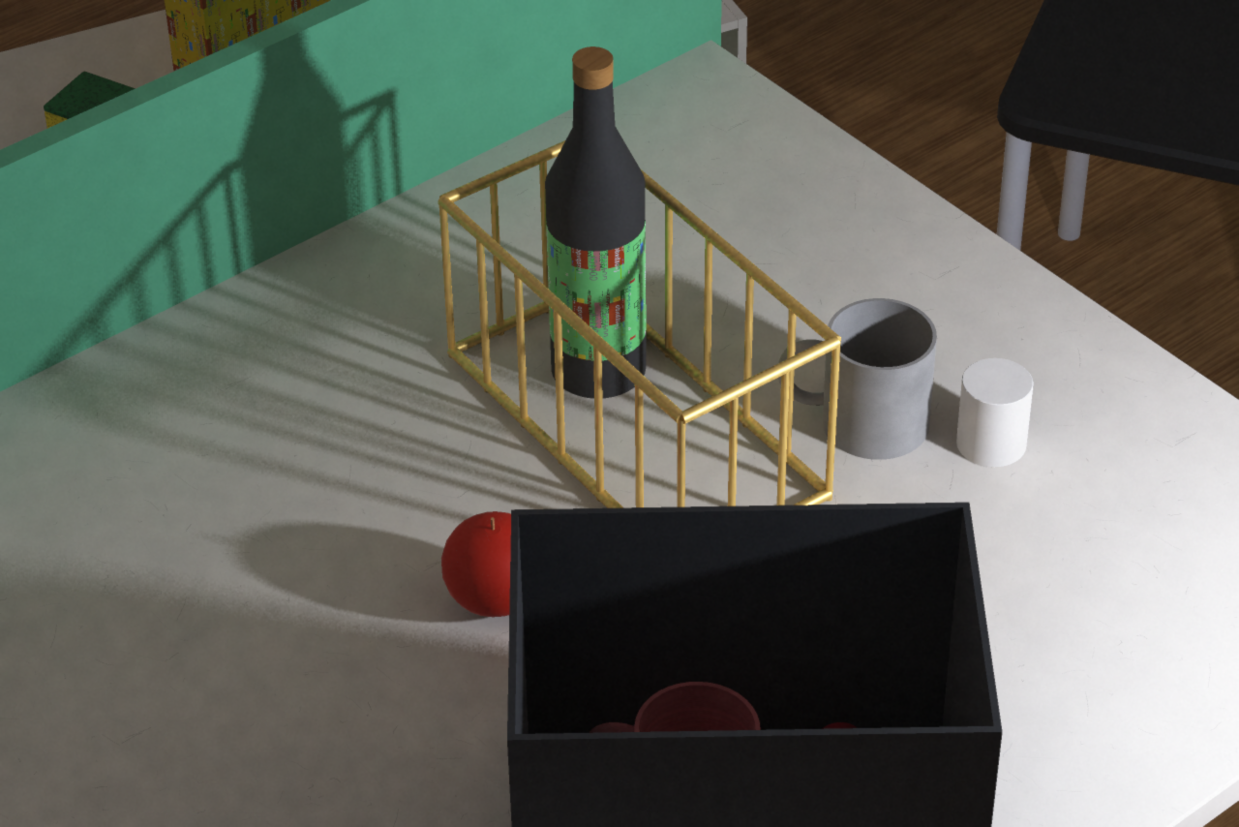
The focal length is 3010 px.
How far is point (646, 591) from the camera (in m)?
2.013
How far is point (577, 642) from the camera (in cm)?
204.6
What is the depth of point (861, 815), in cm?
187.1
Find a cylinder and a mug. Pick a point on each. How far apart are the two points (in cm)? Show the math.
Cylinder: pixel (994, 412), depth ≈ 227.3 cm
Mug: pixel (878, 378), depth ≈ 226.3 cm
Gap across the image ≈ 9.2 cm
Depth gap = 227.3 − 226.3 = 1.0 cm
Distance = √(gap across the image² + depth gap²) = √(9.2² + 1.0²) = 9.3 cm
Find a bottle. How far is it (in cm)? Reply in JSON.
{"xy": [596, 233], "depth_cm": 226.2}
